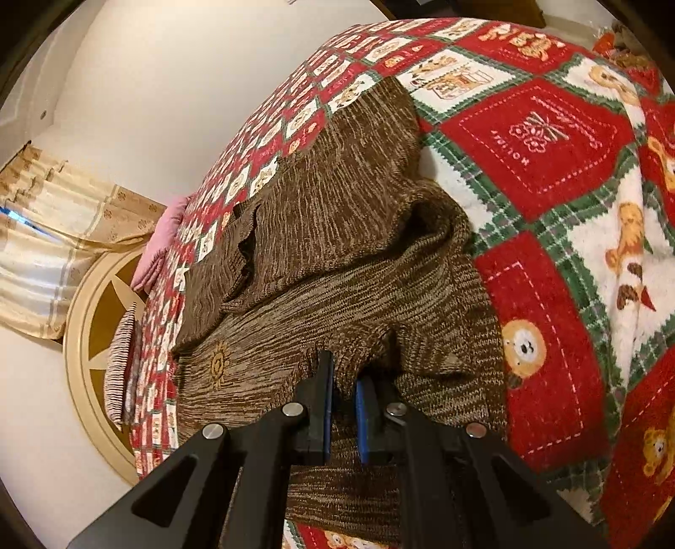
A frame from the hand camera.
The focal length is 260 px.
Input: depth from camera for the point at (357, 189)
Output: Around 159 mm.
Input: depth from camera for the point at (200, 379)
Output: Around 272 mm.
Input: depth from camera for the point at (334, 259)
Output: Around 159 mm.
Input: depth from camera for the point at (502, 196)
Output: Around 99 mm.
Input: depth from camera for the point at (387, 224)
Output: Around 129 mm.
